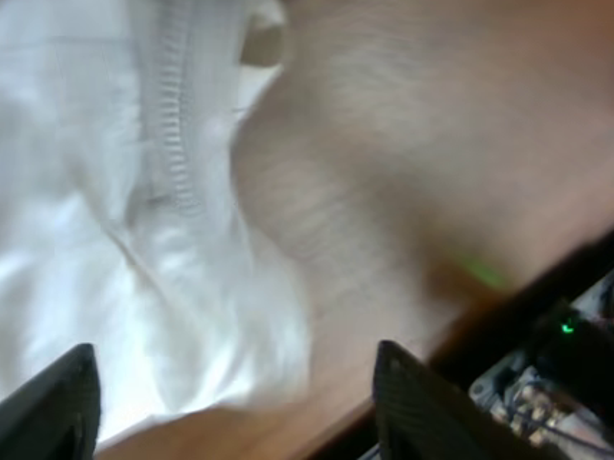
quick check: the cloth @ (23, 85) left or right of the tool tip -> Left, no doubt.
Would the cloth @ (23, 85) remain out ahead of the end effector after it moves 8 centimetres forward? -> Yes.
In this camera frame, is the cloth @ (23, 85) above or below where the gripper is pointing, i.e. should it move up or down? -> Needs to go up.
